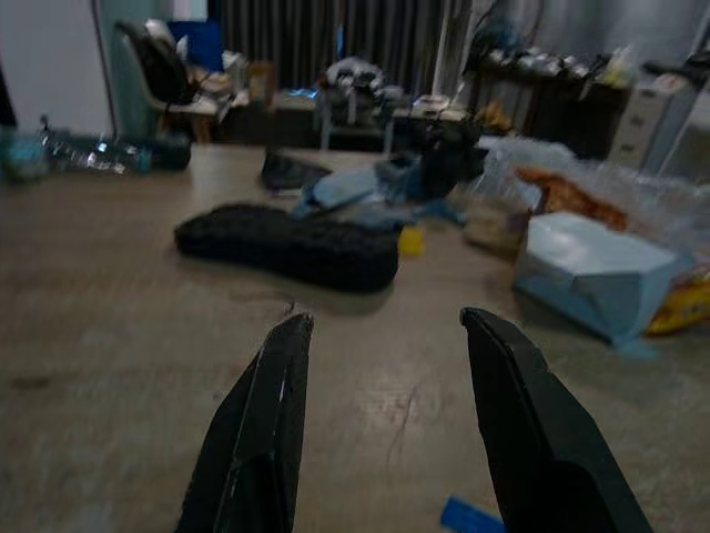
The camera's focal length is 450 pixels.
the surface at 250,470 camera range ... 6.6 centimetres
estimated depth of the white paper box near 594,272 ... 32.0 centimetres
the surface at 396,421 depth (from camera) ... 26.1 centimetres
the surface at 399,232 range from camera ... 48.9 centimetres
